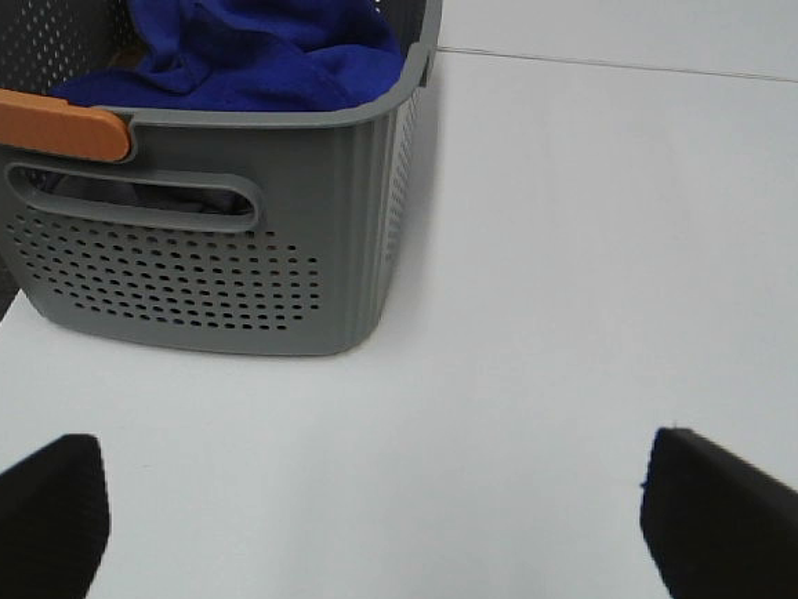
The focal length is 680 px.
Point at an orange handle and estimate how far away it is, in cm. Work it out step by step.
Position in the image: (26, 118)
Opposite edges: (26, 150), (37, 94)
Size in pixels = √((37 - 26)² + (150 - 94)²) = 57 px
Actual size ≈ 2.5 cm
Distance = focal length × actual size / size in pixels = 680 × 2.5 / 57 = 29.8 cm
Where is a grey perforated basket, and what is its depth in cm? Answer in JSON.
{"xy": [211, 261], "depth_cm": 35.8}
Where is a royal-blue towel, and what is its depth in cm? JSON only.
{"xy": [261, 54], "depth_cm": 49.4}
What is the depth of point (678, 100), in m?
0.650
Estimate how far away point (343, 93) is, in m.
0.466
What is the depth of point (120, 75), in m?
0.489
